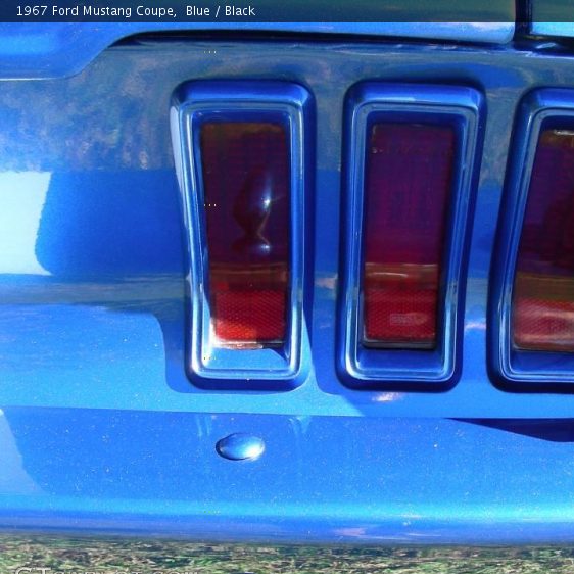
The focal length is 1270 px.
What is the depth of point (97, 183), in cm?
81.2
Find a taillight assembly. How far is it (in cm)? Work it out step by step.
Position in the image: (245, 225)
Edge pixels: (239, 82), (249, 380)
Apparent size = sqrt((249 - 239)**2 + (380 - 82)**2) = 298 px
Real size ~ 19.4 cm
Depth = focal length * real size / apparent size = 1270 * 19.4 / 298 = 82.7 cm
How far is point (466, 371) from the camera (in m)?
0.863
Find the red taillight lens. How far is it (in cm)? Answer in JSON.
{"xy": [563, 237], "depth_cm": 84.3}
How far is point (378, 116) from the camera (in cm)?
78.2
